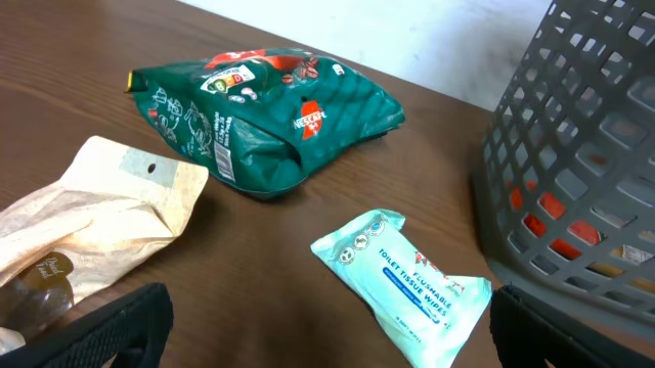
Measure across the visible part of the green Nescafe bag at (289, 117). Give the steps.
Actual size ≈ 22.8 cm
Edge pixels: (166, 140), (393, 99)
Size in pixels = √((393 - 166)² + (140 - 99)²) = 231 px
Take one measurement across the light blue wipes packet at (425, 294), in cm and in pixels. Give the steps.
Actual size ≈ 11.6 cm
Edge pixels: (358, 216), (465, 340)
Size in pixels = √((465 - 358)² + (340 - 216)²) = 164 px
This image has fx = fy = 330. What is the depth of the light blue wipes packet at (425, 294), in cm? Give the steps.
Depth = focal length × actual size / size in pixels = 330 × 11.6 / 164 = 23.3 cm
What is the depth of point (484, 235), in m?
0.33
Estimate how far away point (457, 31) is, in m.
0.53
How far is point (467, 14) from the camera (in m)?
0.51
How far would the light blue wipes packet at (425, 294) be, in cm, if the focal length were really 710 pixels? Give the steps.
Depth = focal length × actual size / size in pixels = 710 × 11.6 / 164 = 50.2 cm
